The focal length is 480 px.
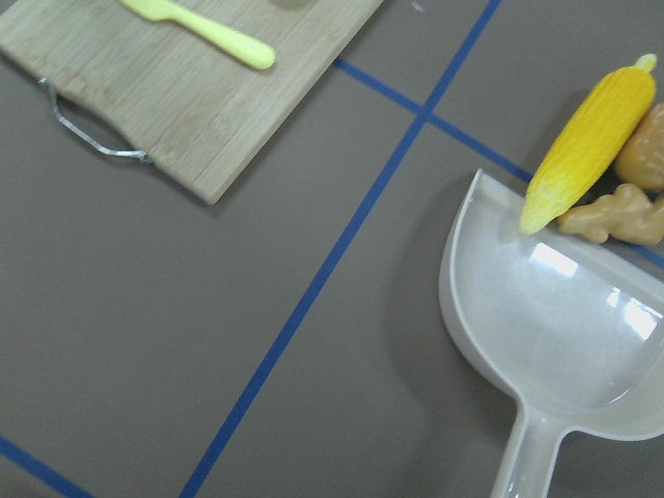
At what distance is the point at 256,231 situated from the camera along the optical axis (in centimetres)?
40.0

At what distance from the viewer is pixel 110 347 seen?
1.209 feet

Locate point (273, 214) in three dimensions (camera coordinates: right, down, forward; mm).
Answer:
(-50, -32, 406)

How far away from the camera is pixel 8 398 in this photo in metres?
0.353

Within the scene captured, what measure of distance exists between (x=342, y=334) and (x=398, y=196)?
0.424 feet

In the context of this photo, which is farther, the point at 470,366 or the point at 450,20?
the point at 450,20

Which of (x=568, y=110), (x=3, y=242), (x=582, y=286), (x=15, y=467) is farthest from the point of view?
(x=568, y=110)

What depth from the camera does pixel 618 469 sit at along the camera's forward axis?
38.7 centimetres

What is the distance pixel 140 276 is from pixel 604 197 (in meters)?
0.393

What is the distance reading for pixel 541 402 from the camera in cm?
39.1

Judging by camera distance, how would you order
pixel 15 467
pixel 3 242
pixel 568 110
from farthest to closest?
pixel 568 110
pixel 3 242
pixel 15 467

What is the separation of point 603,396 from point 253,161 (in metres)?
0.353

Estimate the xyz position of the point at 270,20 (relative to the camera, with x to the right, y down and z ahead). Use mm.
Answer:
(-55, -205, 426)

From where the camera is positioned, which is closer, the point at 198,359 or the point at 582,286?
the point at 198,359

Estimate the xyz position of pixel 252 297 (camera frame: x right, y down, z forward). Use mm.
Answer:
(-64, 37, 388)

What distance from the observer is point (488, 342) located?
399 millimetres

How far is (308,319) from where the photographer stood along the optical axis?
389mm

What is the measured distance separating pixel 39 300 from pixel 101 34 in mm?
226

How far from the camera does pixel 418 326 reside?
39.7 centimetres

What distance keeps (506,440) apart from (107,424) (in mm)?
307

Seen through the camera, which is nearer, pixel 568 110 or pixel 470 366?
pixel 470 366

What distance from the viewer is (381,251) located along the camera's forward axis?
16.07 inches
